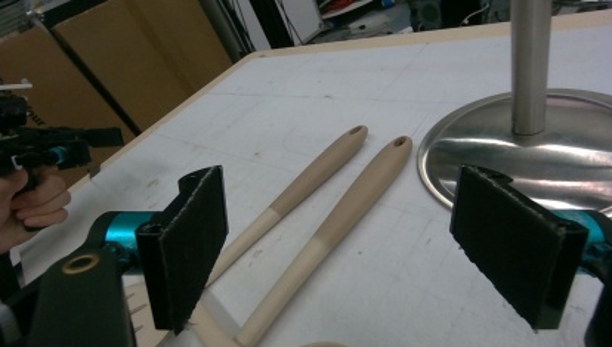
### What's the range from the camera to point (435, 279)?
0.18 meters

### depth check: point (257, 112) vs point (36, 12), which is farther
point (36, 12)

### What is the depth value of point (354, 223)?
0.22 meters

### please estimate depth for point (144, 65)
1.76 meters

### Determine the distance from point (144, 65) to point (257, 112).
1.63 meters

